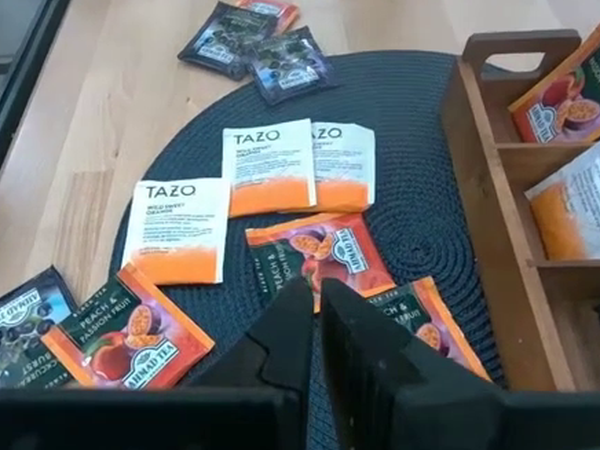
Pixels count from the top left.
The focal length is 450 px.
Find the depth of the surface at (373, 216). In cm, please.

29.5 centimetres

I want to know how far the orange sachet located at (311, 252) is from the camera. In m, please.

0.275 metres

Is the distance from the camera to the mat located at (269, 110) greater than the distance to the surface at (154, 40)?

No

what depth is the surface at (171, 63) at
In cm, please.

39.0 centimetres

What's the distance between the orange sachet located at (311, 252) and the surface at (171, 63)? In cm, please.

23.1 centimetres

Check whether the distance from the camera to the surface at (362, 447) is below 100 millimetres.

Yes

